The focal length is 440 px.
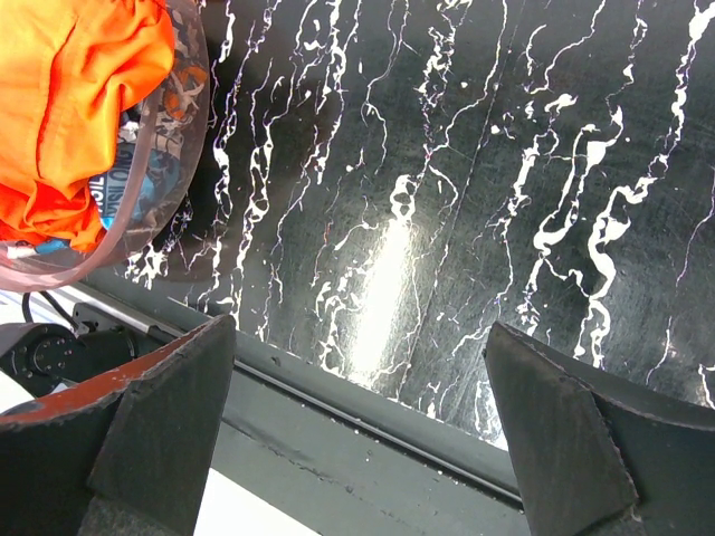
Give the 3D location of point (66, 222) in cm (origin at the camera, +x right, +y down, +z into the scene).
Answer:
(-29.3, -5.0, 42.9)

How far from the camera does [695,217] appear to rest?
0.313m

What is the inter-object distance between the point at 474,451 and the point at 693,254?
0.233 meters

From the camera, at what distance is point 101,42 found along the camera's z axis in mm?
326

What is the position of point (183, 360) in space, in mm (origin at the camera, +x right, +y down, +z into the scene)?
(-44, 22, 108)

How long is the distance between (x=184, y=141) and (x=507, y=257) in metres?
0.326

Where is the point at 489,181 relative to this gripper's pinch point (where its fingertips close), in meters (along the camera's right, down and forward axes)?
(0.110, -0.097, 0.220)

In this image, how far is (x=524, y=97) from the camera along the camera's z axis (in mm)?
357

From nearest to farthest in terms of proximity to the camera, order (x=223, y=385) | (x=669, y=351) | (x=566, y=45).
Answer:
(x=223, y=385) < (x=669, y=351) < (x=566, y=45)

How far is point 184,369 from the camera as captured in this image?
10.7cm

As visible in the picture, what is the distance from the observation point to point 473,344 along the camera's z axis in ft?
1.241

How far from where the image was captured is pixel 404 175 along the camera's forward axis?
0.399 meters

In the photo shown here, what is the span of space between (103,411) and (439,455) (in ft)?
1.211

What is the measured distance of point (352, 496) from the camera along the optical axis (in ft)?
1.389

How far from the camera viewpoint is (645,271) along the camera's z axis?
1.071 feet

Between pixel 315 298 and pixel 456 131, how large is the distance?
0.205 meters

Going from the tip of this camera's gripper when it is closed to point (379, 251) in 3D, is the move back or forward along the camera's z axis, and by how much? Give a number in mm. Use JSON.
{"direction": "forward", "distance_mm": 261}

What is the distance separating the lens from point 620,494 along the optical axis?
0.234 ft

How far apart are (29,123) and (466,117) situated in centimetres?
36.0

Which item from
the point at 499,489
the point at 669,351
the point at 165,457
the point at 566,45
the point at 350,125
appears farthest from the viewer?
the point at 350,125

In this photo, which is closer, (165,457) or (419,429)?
(165,457)

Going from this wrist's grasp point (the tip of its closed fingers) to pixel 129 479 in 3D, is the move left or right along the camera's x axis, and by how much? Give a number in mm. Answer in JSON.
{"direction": "left", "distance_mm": 43}

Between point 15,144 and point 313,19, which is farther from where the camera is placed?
point 313,19

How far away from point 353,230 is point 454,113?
138mm

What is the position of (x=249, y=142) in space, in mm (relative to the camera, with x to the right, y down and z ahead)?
(-120, -139, 466)

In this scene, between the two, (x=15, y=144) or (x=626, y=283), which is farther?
(x=15, y=144)

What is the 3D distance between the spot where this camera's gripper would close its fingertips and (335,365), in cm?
29.3
